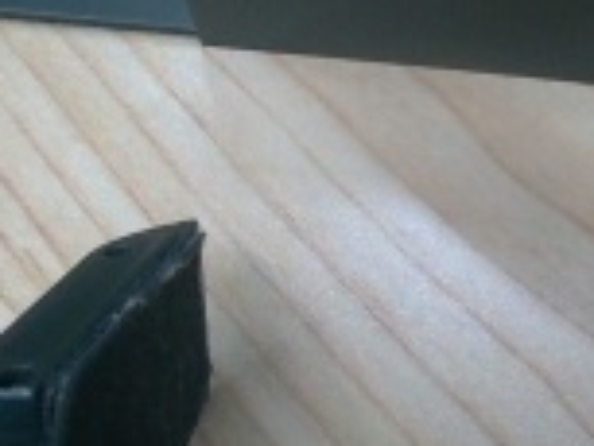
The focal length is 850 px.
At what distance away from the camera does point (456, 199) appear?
11.5cm

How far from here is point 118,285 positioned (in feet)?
0.242

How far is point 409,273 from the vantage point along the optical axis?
0.110 m

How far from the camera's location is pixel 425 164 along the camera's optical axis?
0.118 metres

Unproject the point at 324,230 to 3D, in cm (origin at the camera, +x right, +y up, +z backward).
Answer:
(0.4, -0.1, -11.5)

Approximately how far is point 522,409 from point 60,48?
89 mm

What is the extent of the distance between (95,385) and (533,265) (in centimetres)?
6.4

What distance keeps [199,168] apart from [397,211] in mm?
29

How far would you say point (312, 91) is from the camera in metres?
0.127

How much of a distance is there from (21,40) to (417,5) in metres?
0.063

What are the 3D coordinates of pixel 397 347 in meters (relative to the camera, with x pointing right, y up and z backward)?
(0.013, -0.016, -0.105)

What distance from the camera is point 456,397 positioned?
3.98 inches

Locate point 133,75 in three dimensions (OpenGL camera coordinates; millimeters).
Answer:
(-24, 22, -133)

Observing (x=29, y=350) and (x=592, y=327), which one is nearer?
(x=29, y=350)

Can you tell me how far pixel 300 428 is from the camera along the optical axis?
102 millimetres

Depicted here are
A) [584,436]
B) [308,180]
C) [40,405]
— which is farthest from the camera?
[308,180]

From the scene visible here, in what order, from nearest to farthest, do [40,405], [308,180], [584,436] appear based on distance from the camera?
[40,405] < [584,436] < [308,180]

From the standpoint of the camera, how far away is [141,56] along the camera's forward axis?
0.442 feet

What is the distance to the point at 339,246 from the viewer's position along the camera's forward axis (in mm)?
114

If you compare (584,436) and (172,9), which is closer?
(584,436)

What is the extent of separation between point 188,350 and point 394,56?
2.45 inches

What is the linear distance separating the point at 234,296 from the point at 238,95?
0.033 m
